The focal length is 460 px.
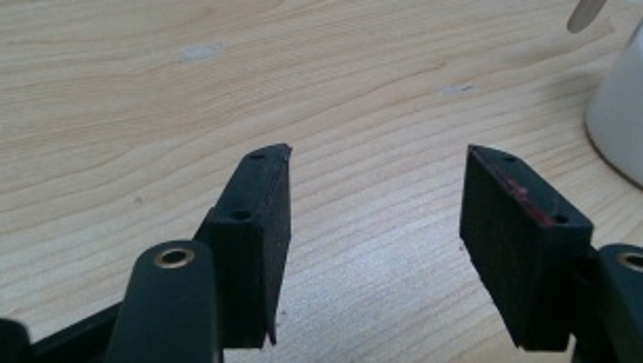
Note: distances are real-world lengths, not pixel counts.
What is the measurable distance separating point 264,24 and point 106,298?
0.164 meters

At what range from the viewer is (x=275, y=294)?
0.276 ft

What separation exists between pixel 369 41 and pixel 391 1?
0.051 m

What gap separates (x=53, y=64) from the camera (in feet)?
0.682

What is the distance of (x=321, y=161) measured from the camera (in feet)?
0.589

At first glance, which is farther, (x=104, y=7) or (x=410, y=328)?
(x=104, y=7)

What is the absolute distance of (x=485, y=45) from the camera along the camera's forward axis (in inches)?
9.71

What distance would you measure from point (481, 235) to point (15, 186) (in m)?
0.155

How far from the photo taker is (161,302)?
59mm

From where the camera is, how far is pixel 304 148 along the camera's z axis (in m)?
0.183

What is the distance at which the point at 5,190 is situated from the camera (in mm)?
160

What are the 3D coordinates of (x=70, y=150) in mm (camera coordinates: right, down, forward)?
(-94, -12, 174)

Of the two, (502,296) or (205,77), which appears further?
(205,77)

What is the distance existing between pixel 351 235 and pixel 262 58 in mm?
110

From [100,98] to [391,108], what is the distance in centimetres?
12.6

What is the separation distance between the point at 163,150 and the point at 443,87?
13.1 centimetres

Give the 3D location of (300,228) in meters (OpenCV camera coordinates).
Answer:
(-0.007, 0.016, 0.158)

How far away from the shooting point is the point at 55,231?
15.1 centimetres

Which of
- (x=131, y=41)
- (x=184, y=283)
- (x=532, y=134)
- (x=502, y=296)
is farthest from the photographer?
(x=131, y=41)

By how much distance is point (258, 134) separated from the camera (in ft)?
0.614

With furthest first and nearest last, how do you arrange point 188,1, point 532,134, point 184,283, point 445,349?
point 188,1 > point 532,134 > point 445,349 > point 184,283

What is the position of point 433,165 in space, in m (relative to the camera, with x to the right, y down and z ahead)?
(0.045, -0.006, 0.182)
